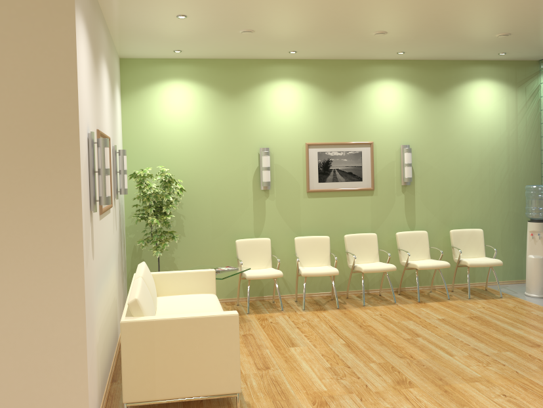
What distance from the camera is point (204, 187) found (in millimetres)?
7952

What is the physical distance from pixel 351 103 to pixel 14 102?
18.0 ft

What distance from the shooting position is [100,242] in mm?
4714

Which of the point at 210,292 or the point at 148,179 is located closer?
the point at 210,292

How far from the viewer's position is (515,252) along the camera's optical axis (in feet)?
29.1

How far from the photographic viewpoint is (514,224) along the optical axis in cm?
884

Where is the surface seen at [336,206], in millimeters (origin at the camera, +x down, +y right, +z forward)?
(36, 929, 8315)

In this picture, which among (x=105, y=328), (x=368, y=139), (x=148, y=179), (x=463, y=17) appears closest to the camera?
(x=105, y=328)

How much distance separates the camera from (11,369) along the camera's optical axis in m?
3.70

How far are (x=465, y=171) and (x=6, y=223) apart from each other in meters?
6.79

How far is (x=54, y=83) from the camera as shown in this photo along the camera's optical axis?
144 inches

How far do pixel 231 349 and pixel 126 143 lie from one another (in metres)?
4.17

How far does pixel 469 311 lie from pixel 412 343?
162cm

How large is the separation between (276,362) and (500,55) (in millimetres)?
5556

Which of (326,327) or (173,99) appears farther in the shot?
(173,99)

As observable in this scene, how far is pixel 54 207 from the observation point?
12.1 feet

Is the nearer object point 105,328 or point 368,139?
point 105,328

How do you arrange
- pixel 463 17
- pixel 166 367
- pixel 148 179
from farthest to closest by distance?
pixel 148 179 > pixel 463 17 > pixel 166 367

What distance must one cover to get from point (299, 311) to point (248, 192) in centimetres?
177

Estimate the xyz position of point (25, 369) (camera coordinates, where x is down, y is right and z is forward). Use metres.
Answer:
(1.06, -1.57, 3.72)

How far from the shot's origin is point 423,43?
7.28m

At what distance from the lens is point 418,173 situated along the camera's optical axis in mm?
8519

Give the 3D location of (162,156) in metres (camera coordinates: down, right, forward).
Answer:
(-0.65, -1.48, 7.82)
